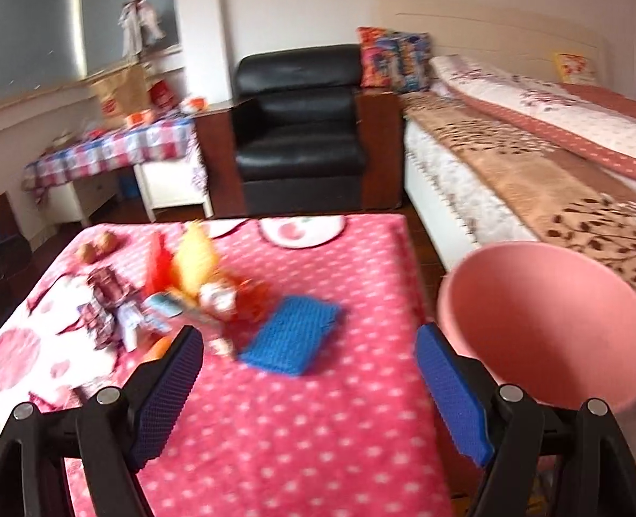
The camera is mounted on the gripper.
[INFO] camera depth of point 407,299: 12.2 inches
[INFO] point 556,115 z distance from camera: 24.4 inches
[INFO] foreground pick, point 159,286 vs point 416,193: point 159,286
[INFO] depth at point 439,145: 36.3 inches
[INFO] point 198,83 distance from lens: 69.8 inches
